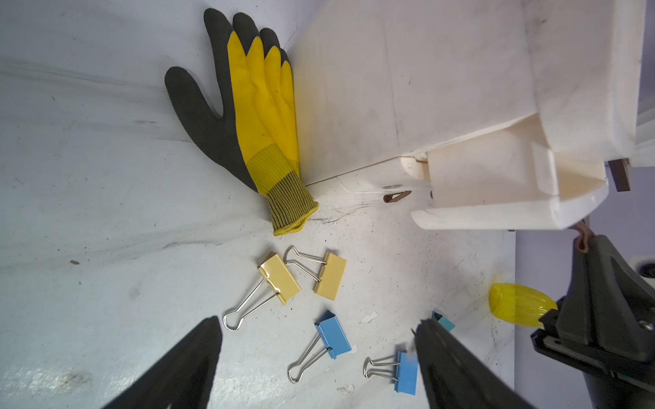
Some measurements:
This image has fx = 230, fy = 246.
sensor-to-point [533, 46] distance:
11.1 centimetres
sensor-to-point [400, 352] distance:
36.0 centimetres
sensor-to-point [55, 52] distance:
18.3 centimetres
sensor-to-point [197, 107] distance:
22.1 centimetres
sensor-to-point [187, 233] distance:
22.2 centimetres
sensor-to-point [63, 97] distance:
18.3 centimetres
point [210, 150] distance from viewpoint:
23.0 centimetres
